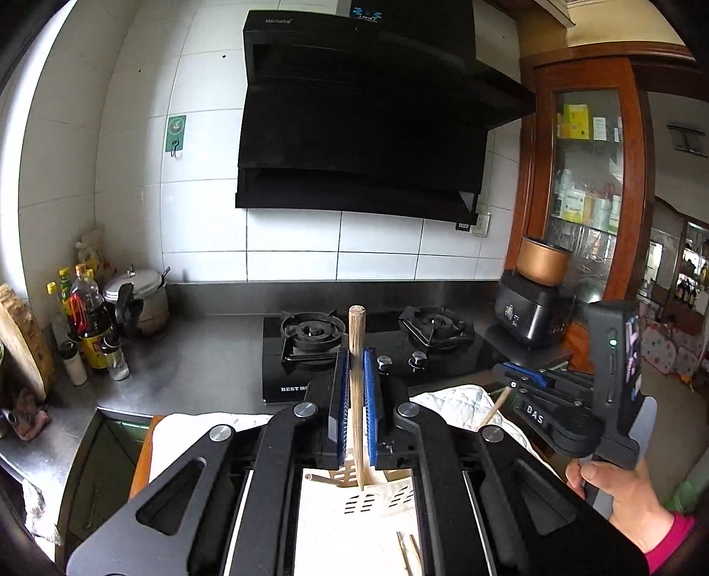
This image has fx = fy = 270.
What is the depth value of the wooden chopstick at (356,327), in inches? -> Its depth is about 4.7 inches.
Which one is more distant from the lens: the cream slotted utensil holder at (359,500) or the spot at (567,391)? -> It would be the cream slotted utensil holder at (359,500).
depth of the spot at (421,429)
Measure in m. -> Estimated at 0.067 metres.
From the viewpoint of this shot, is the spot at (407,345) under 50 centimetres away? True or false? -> False.
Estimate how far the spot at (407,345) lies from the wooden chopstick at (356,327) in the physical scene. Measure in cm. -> Somewhere around 75.4 centimetres.
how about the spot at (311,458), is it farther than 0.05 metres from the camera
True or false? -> True.
